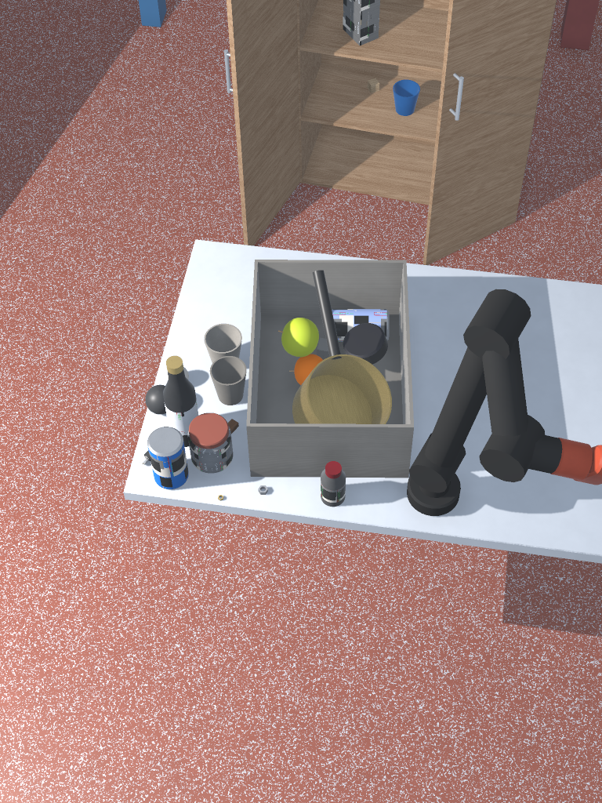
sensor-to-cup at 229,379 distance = 2.5 m
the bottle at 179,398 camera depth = 2.3 m
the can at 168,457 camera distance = 2.2 m
